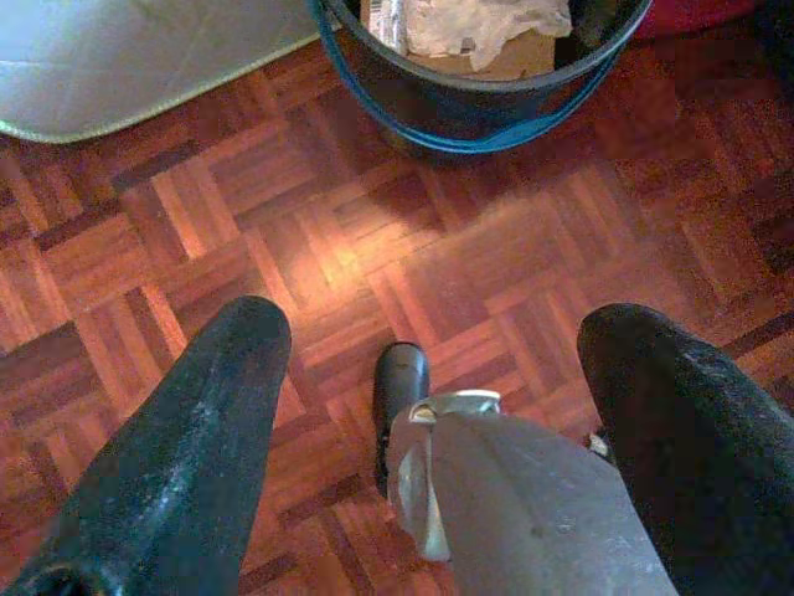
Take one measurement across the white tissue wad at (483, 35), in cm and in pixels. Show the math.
Real size ≈ 16.2 cm
Edges: (406, 35), (567, 35)
Apparent size = 567 − 406 = 161 px
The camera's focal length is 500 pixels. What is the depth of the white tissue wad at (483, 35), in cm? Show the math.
Distance = focal length × real size ÷ apparent size = 500 × 16.2 ÷ 161 = 50.3 cm
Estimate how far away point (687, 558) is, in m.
0.068
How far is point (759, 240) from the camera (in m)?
0.651
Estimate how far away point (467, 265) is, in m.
0.657
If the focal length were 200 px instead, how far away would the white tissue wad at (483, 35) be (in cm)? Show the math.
Distance = focal length × real size ÷ apparent size = 200 × 16.2 ÷ 161 = 20.1 cm
